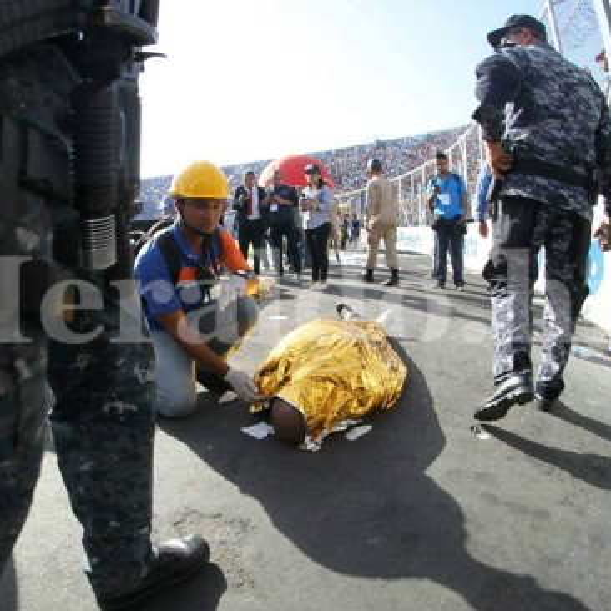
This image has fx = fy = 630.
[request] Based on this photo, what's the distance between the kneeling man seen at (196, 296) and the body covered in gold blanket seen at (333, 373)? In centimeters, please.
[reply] 80.3 centimeters
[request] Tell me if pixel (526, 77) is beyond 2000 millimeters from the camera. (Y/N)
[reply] Y
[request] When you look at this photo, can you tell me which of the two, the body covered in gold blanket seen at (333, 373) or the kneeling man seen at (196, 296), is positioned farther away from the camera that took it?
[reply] the kneeling man
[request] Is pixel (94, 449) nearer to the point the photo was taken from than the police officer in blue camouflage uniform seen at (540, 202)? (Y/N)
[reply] Y
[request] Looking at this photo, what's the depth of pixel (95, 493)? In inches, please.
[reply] 57.4 inches
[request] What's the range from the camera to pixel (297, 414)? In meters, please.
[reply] 2.293 meters
